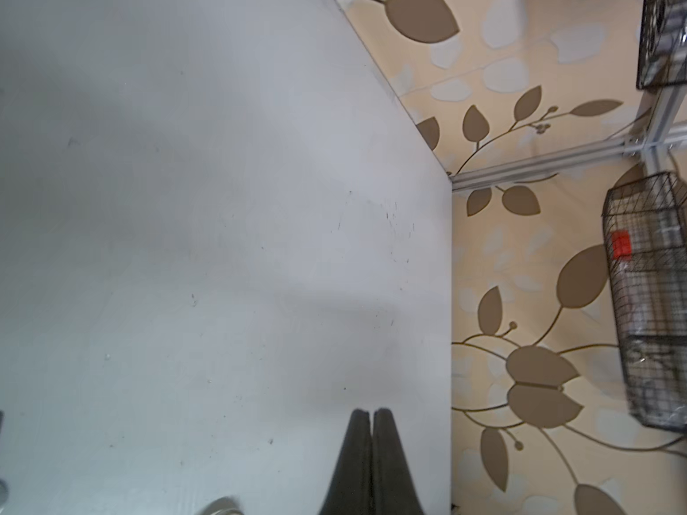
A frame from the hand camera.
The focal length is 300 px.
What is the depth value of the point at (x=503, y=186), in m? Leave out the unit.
0.730
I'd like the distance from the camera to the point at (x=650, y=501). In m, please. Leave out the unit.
0.447
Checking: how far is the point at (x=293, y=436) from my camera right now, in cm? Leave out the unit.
27.9
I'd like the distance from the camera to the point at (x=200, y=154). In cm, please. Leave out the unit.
23.3
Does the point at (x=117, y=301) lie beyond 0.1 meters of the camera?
yes
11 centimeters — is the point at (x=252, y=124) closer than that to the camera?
no
